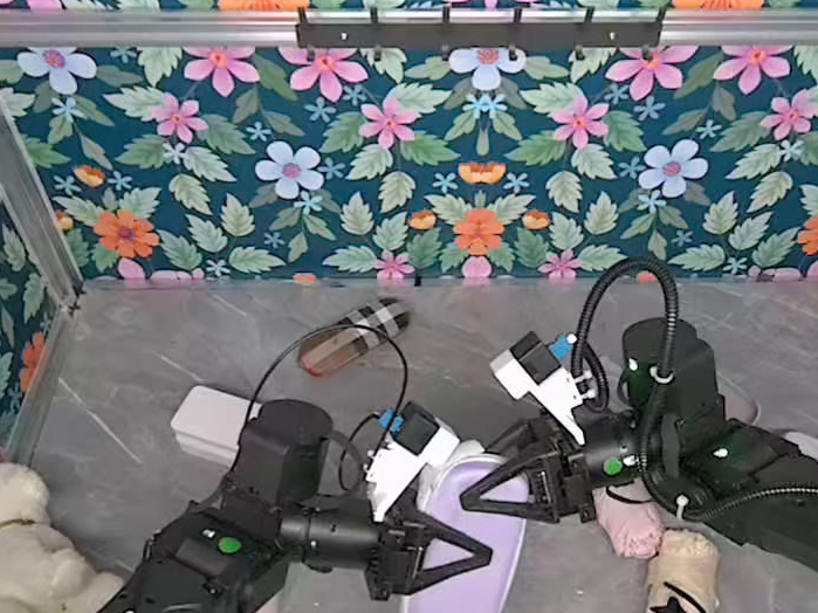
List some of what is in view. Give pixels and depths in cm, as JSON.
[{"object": "metal hook rail", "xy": [372, 35], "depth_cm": 93.6}, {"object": "beige black striped umbrella", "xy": [686, 566], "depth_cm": 91.2}]
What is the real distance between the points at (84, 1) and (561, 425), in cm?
70.5
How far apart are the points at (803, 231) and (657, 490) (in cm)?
69.8
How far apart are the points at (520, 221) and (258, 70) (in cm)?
40.3
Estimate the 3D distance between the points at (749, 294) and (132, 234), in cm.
88.0
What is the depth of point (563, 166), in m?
1.121
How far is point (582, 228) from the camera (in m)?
1.198
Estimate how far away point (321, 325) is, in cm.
117.0
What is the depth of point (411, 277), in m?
1.250
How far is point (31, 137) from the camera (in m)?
1.080
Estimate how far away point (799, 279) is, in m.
1.270
